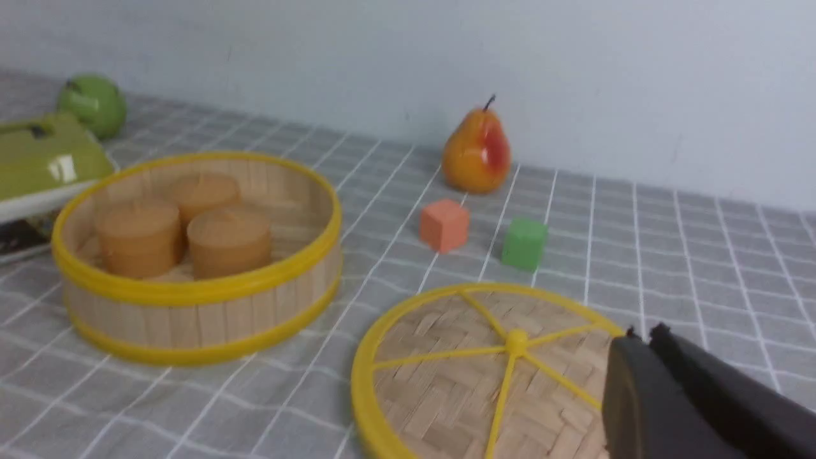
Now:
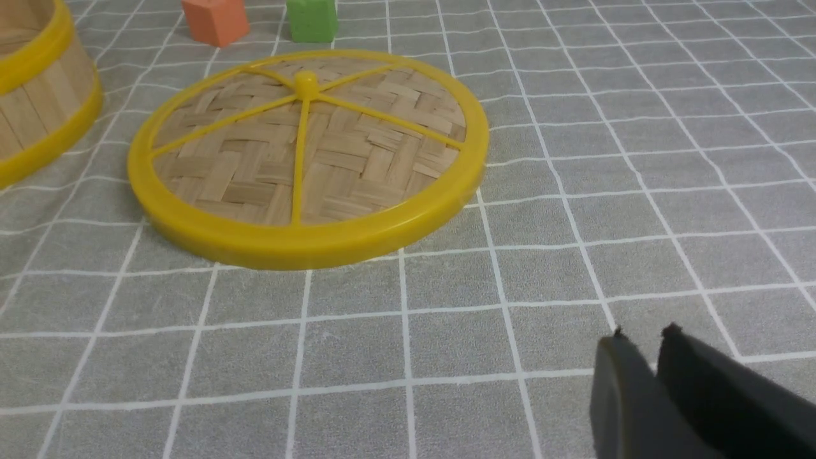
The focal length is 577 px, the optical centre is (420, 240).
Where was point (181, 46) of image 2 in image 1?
[408, 244]
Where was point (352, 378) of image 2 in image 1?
out of view
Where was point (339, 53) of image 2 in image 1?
[542, 294]
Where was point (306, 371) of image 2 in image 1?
out of view
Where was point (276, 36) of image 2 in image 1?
[487, 253]
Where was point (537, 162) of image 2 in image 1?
out of view
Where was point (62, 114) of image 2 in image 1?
[311, 301]
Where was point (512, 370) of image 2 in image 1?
out of view
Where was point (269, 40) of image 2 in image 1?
[480, 256]
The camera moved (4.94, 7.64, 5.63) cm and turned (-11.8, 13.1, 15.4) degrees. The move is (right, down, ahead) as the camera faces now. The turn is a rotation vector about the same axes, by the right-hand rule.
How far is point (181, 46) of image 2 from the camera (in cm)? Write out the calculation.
In image 1: (408, 244)
Lens distortion: small
Without the rotation = (408, 244) rotated by (11.8, -13.1, -15.4) degrees = (258, 144)
Disparity in y = 144 - 46 = 98 px
Pixels from centre = 144 - 240 = -96 px
Depth = (focal length * move down - pixels from centre * move ahead) / disparity = (577 * 7.64 - (-96) * 5.63) / 98 = (4408.28 - (-540.48)) / 98 = 4948.76 / 98 = 50.5 cm
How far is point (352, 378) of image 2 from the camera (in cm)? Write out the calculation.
In image 1: out of view, so can't triangulate
Estimated depth ~ 25.4 cm
